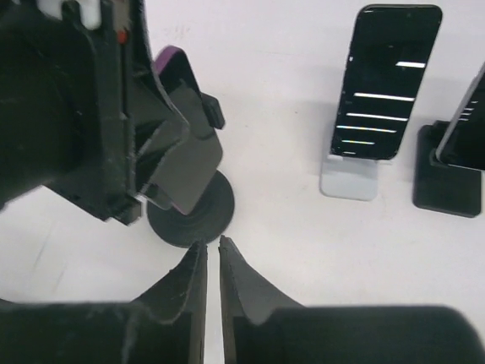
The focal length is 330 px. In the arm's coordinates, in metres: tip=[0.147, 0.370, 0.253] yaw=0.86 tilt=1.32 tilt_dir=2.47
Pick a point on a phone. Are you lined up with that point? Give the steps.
Phone: pixel (394, 38)
Going straight down, the gripper lands at: (244, 312)
Offset right in the image ≈ 0.153 m
Offset up in the image ≈ 0.219 m
Image right, in the arm's axes = (cos(yaw), sin(yaw)) = (cos(0.86), sin(0.86)) = (0.652, 0.758)
Image up, in the arm's axes = (-sin(yaw), cos(yaw)) = (-0.758, 0.652)
Move = offset right × image right + offset up × image up = 0.153 × (0.652, 0.758) + 0.219 × (-0.758, 0.652) = (-0.066, 0.259) m
Target = tip + move = (0.147, 0.370) + (-0.066, 0.259) = (0.081, 0.629) m
Length of the move = √((-0.066)² + 0.259²) = 0.267 m
Lined up (within 0.02 m)? 0.267 ≥ 0.02, so no
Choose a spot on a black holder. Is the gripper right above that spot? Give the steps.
Black holder: pixel (446, 189)
Going straight down, the gripper lands at: (244, 312)
Offset right in the image ≈ 0.243 m
Offset up in the image ≈ 0.134 m
Image right, in the arm's axes = (cos(yaw), sin(yaw)) = (cos(0.86), sin(0.86)) = (0.652, 0.758)
Image up, in the arm's axes = (-sin(yaw), cos(yaw)) = (-0.758, 0.652)
Move = offset right × image right + offset up × image up = 0.243 × (0.652, 0.758) + 0.134 × (-0.758, 0.652) = (0.057, 0.272) m
Target = tip + move = (0.147, 0.370) + (0.057, 0.272) = (0.204, 0.642) m
Length of the move = √(0.057² + 0.272²) = 0.278 m
Lined up (within 0.02 m)? 0.278 ≥ 0.02, so no
